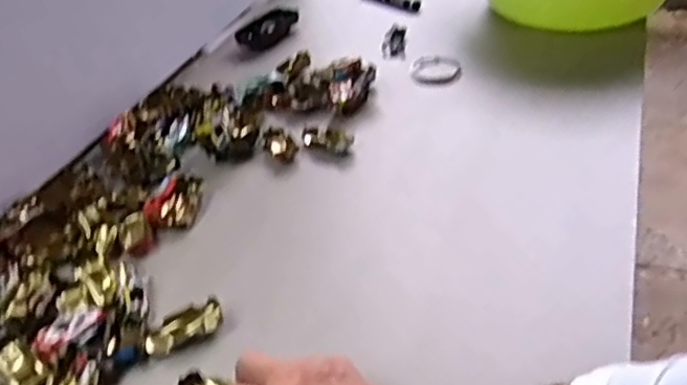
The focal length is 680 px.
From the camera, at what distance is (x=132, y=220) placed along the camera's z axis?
669 millimetres

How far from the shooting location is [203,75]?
926mm

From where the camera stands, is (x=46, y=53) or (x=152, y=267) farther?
(x=46, y=53)

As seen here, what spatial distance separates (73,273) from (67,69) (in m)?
0.822

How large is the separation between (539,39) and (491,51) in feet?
0.249

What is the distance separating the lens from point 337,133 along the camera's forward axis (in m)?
0.743

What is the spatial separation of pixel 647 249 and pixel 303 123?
1.114m

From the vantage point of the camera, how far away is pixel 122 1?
1249 mm

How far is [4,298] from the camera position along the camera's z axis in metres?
0.577

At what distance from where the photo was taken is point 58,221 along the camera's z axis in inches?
26.65

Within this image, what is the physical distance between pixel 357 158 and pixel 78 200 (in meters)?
0.290

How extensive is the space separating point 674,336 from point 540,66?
30.59 inches

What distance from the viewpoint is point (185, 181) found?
2.259 ft

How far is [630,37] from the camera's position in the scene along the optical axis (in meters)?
0.842

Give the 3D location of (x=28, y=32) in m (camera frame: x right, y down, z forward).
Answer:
(-0.586, -0.297, 1.271)

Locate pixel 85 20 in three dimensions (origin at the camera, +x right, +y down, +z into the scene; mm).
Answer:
(-481, -321, 1273)

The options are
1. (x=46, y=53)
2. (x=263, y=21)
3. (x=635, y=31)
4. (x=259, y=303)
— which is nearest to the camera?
(x=259, y=303)

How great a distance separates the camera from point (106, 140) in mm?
771

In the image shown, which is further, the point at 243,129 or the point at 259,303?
the point at 243,129

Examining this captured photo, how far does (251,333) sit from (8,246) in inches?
10.69

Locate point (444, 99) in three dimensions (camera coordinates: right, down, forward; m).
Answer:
(0.119, -0.109, 0.803)

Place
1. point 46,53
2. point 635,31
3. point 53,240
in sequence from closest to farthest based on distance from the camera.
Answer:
point 53,240 → point 635,31 → point 46,53

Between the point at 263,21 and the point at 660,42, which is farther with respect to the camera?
the point at 660,42
